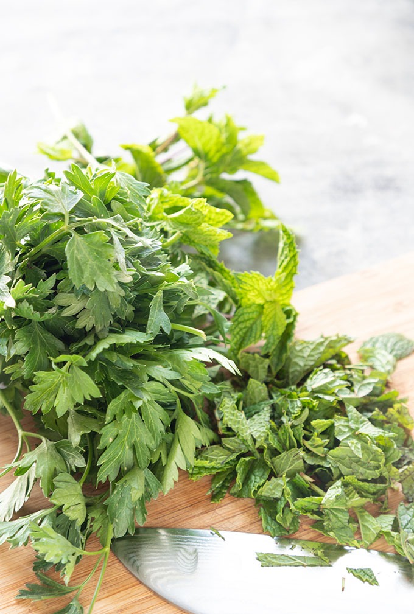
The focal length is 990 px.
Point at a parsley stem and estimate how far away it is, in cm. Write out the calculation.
Pixel: (88, 462)
Edge pixels: (81, 485), (89, 435)
Size in the image = √((89 − 81)² + (485 − 435)²) = 51 px
True size ≈ 1.9 cm
Depth = focal length × true size ÷ size in the image = 990 × 1.9 ÷ 51 = 36.9 cm
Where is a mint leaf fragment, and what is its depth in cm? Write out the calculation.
Pixel: (290, 560)
Edge pixels: (257, 558), (330, 563)
Size in the image = √((330 − 257)² + (563 − 558)²) = 73 px
True size ≈ 2.7 cm
Depth = focal length × true size ÷ size in the image = 990 × 2.7 ÷ 73 = 36.6 cm
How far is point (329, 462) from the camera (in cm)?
38.2
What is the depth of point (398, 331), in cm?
45.2
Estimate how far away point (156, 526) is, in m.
0.378
